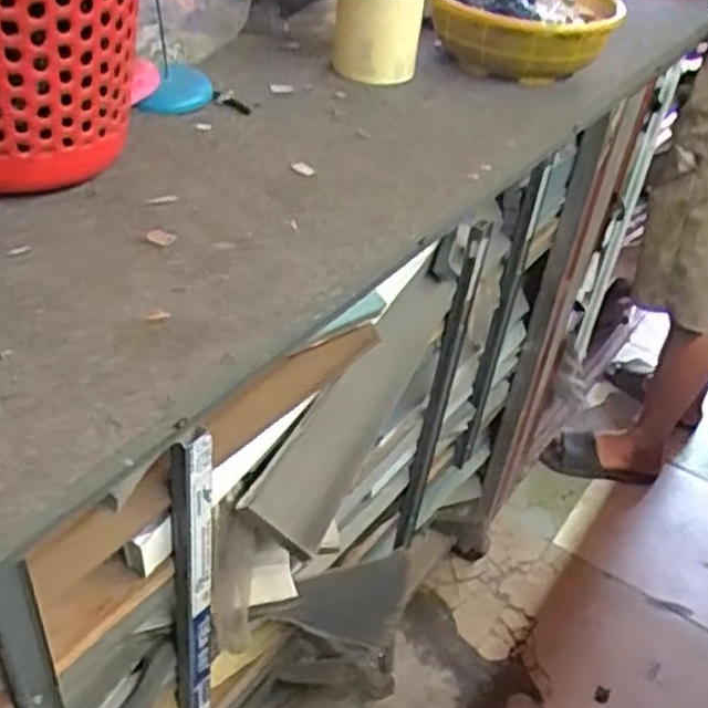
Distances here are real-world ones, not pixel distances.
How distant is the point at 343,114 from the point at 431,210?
0.633ft

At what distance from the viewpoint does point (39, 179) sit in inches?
24.86

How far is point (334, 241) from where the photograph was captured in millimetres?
628

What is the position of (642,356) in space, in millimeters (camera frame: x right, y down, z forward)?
(746, 7, 2154)

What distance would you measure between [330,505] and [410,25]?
508mm

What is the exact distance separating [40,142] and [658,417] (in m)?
1.431

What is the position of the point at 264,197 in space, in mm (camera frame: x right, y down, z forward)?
(-72, -126, 671)

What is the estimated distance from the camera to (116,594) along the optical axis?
2.120 feet

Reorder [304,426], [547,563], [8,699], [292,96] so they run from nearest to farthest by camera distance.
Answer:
1. [8,699]
2. [304,426]
3. [292,96]
4. [547,563]

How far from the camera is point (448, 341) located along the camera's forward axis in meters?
0.974

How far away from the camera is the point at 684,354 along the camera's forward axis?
1614 mm

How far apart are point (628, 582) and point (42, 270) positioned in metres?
1.393

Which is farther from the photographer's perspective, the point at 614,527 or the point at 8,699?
the point at 614,527

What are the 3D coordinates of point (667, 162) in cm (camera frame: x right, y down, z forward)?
(56.1, -34.3, 148.9)

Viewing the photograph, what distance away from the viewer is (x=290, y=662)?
1182 millimetres

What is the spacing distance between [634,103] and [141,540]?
887mm

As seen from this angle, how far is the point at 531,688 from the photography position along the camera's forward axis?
57.52 inches

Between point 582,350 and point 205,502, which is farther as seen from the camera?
point 582,350

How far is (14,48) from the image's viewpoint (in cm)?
53.1

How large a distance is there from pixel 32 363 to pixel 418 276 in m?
0.480

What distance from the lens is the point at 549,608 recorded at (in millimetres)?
1591

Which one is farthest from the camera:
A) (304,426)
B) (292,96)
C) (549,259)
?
(549,259)

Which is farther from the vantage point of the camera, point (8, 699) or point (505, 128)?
point (505, 128)
